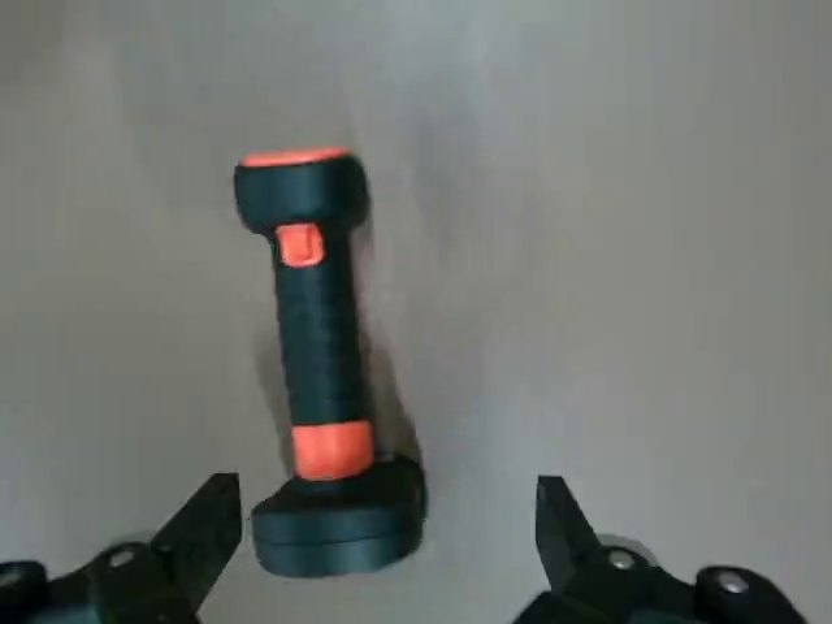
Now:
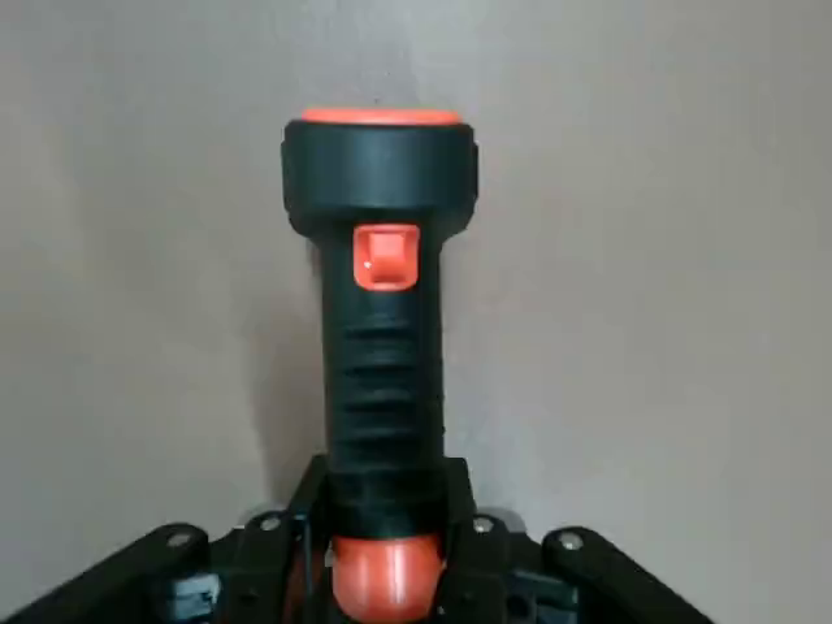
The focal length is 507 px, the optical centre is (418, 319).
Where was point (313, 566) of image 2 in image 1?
on the gripper
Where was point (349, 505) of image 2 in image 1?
moved
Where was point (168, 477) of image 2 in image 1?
[255, 438]
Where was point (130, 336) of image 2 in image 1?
[232, 330]
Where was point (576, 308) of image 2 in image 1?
[571, 314]
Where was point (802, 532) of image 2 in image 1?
[763, 501]
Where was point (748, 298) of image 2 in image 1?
[712, 308]
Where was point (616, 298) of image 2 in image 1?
[603, 307]
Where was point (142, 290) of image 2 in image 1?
[242, 297]
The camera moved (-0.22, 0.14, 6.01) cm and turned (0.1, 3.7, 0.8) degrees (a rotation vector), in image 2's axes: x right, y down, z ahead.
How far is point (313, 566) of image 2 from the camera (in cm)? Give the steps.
In image 1: it moves with the camera, so can't triangulate
Estimated depth ≈ 11.9 cm
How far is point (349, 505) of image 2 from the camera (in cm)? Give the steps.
In image 1: it moved, so can't triangulate
Estimated depth ≈ 12.5 cm
